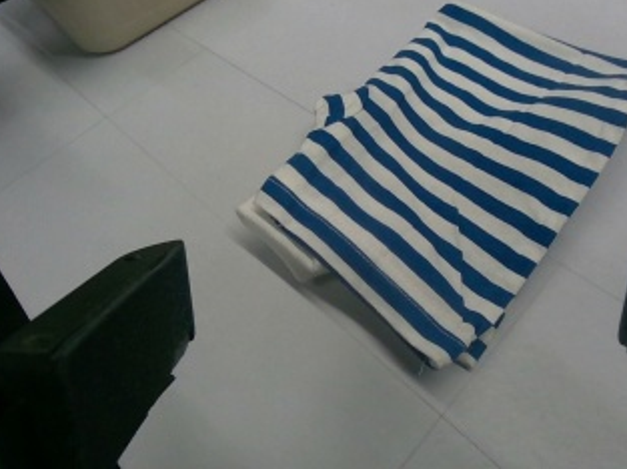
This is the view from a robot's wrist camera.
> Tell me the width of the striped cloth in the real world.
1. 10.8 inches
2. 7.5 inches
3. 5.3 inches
3
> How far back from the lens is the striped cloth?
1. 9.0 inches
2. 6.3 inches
1
